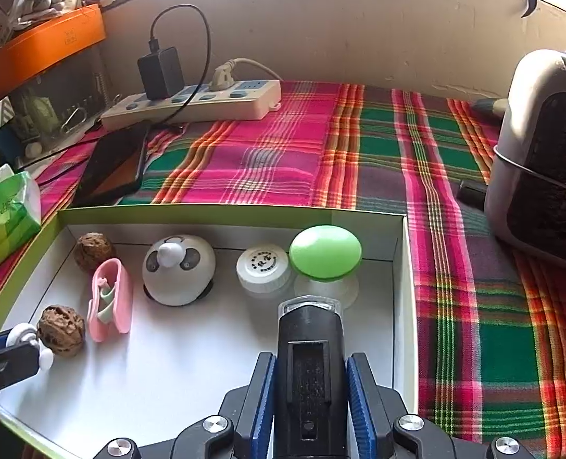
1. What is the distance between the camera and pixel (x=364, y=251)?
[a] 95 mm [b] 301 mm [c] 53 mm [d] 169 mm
d
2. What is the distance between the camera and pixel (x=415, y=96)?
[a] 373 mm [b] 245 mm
a
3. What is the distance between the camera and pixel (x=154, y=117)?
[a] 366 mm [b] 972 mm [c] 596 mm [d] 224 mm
a
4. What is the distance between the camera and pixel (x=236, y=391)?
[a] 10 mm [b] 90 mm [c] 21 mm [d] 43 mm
b
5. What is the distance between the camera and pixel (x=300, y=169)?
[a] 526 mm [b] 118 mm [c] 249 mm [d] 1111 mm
c
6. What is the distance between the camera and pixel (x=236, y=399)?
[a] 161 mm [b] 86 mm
b
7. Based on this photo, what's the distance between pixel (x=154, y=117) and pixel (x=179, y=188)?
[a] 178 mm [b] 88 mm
a
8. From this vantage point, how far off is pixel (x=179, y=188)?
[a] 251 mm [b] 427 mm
a
